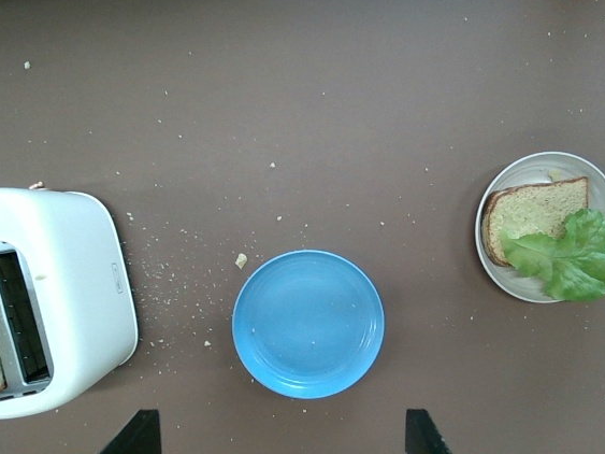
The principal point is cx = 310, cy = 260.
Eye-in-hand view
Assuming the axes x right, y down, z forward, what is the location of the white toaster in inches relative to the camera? (-9.8, -0.4, 15.2)
